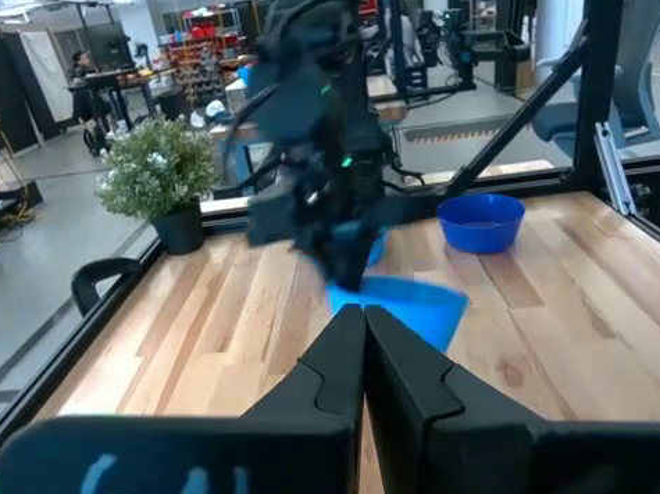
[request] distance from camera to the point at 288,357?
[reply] Roughly 48.2 centimeters.
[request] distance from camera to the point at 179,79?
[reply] Roughly 468.0 centimeters.
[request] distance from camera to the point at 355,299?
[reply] Roughly 41.0 centimeters.
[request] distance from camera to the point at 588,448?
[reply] Roughly 3.5 centimeters.
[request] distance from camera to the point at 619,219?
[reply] Roughly 64.6 centimeters.
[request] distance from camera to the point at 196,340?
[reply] Roughly 53.3 centimeters.
